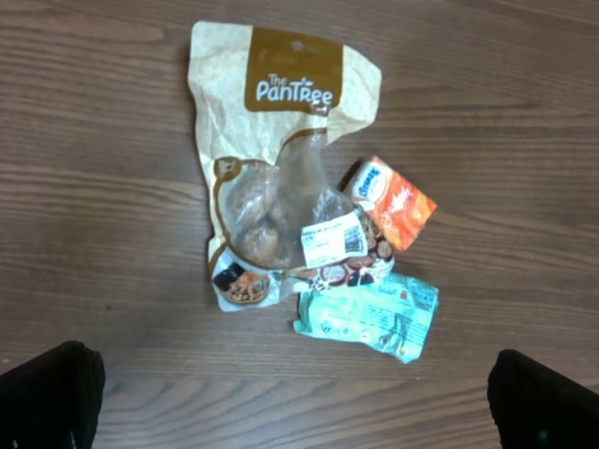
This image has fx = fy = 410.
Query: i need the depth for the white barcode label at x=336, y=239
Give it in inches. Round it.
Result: 12 in
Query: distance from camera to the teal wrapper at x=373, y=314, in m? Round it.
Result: 0.34 m
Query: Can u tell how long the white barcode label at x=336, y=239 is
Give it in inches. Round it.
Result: 2 in
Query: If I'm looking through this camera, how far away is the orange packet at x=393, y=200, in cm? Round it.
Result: 35 cm
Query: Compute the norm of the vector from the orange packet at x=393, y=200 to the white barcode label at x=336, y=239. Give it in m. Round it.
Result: 0.07 m
